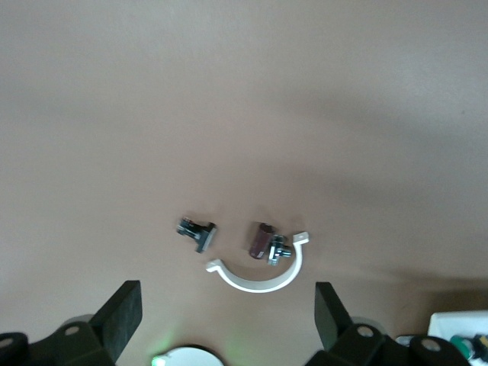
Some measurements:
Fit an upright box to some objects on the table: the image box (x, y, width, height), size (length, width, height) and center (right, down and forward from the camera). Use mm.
1. brown cylindrical knob: [249, 223, 26, 36]; [61, 27, 28]; [31, 103, 531] mm
2. black metal clamp: [177, 217, 40, 36]; [64, 48, 30]; [-88, 87, 532] mm
3. white curved plastic handle: [207, 232, 102, 61]; [198, 100, 22]; [38, 160, 558] mm

